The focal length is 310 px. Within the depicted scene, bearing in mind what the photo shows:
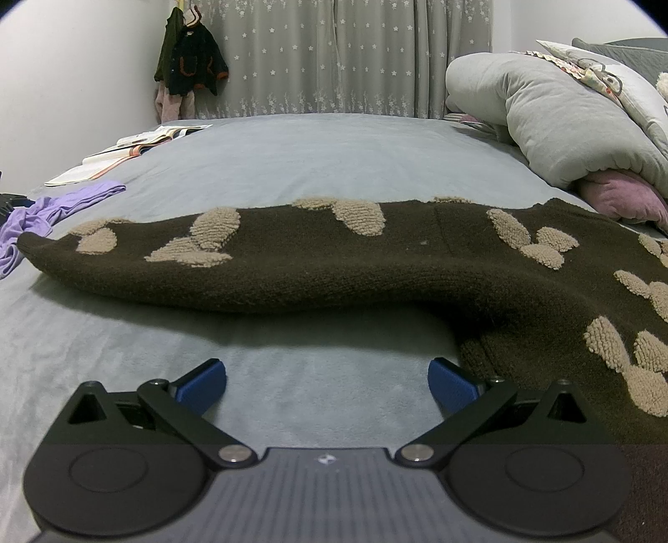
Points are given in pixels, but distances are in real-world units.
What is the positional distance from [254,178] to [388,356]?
0.333 m

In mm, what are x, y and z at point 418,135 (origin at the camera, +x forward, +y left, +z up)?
(711, -234, 396)

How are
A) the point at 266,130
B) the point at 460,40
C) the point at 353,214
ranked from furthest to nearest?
the point at 460,40, the point at 266,130, the point at 353,214

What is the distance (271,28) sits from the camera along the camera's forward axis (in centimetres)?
165.4

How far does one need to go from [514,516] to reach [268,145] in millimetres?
668

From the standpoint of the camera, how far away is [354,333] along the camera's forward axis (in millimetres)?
163

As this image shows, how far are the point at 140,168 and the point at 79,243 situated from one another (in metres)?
0.501

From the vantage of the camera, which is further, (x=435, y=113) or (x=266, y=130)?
(x=435, y=113)

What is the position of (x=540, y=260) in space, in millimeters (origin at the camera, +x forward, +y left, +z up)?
(204, -167, 22)

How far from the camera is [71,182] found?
61.0 centimetres

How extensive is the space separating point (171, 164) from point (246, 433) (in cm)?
60.3

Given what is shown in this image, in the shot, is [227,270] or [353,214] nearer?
[227,270]

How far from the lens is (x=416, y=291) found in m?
0.151

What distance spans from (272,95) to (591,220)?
231.8 cm

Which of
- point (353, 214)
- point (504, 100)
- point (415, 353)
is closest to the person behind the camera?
point (415, 353)

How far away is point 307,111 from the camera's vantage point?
201.3cm

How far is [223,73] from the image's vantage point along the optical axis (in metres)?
1.887

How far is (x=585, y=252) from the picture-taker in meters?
0.210

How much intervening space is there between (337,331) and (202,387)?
7.8 cm

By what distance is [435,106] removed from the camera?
1884mm

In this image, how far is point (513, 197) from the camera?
14.18 inches

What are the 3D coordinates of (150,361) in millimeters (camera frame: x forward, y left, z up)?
(144, 95, -39)

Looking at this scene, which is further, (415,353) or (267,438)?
(415,353)
